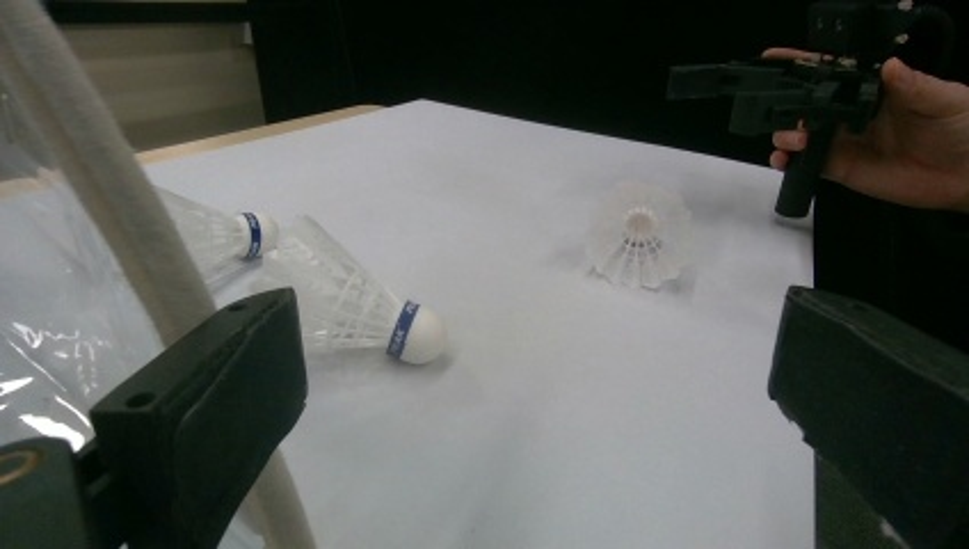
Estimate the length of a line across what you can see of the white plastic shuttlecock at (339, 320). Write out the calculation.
Real size ≈ 4.0 cm
Endpoints: (319, 347), (371, 280)
Size in the image = √((371 - 319)² + (347 - 280)²) = 85 px
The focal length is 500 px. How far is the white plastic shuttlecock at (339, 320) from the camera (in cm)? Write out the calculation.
Depth = focal length · real size / size in the image = 500 · 4.0 / 85 = 23.5 cm
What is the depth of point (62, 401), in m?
0.191
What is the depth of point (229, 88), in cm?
128.6
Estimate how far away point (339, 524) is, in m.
0.159
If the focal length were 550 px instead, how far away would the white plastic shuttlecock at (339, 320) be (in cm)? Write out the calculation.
Depth = focal length · real size / size in the image = 550 · 4.0 / 85 = 25.9 cm
